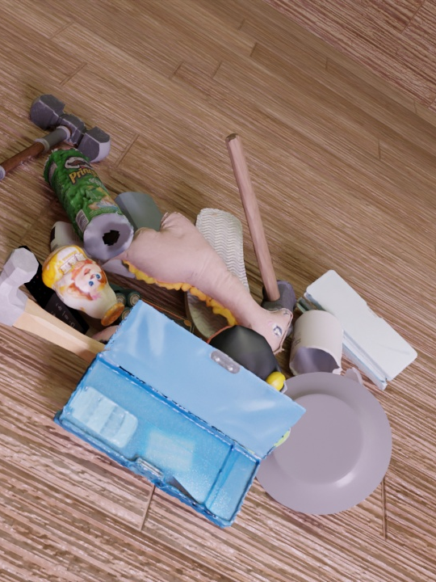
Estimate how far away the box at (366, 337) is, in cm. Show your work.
Endpoints: (310, 284), (400, 373)
Physical size: about 20.6 cm
Size in pixels = sqrt((400 - 310)^2 + (373 - 284)^2) = 127 px
Focal length: about 740 px
Distance = focal length * physical size / size in pixels = 740 * 20.6 / 127 = 120.0 cm
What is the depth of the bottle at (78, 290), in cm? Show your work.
Endpoints: (51, 252), (116, 319)
Physical size: about 11.5 cm
Size in pixels = sqrt((116 - 51)^2 + (319 - 252)^2) = 93 px
Distance = focal length * physical size / size in pixels = 740 * 11.5 / 93 = 91.5 cm
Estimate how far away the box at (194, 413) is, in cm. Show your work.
Endpoints: (92, 360), (258, 469)
Physical size: about 22.1 cm
Size in pixels = sqrt((258 - 92)^2 + (469 - 360)^2) = 199 px
Distance = focal length * physical size / size in pixels = 740 * 22.1 / 199 = 82.2 cm
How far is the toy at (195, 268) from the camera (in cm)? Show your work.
Endpoints: (135, 231), (290, 325)
Physical size: about 25.7 cm
Size in pixels = sqrt((290 - 135)^2 + (325 - 231)^2) = 181 px
Distance = focal length * physical size / size in pixels = 740 * 25.7 / 181 = 105.1 cm
